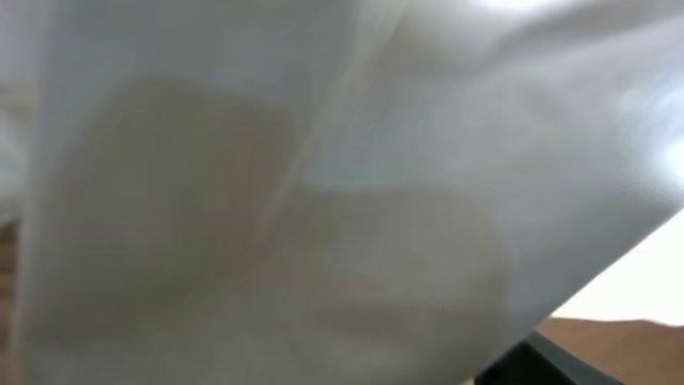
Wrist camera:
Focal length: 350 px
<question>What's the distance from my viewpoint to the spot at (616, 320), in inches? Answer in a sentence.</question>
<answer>The distance from the camera to the spot at (616, 320) is 4.9 inches.</answer>
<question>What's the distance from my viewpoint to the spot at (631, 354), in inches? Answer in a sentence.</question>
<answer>The distance from the camera to the spot at (631, 354) is 4.9 inches.</answer>
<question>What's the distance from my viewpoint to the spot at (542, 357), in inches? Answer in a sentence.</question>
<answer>The distance from the camera to the spot at (542, 357) is 2.5 inches.</answer>
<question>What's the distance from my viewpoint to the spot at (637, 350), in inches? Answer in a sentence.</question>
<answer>The distance from the camera to the spot at (637, 350) is 4.9 inches.</answer>
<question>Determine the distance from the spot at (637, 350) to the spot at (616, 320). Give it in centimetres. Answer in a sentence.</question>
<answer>The distance of the spot at (637, 350) from the spot at (616, 320) is about 1.4 centimetres.</answer>
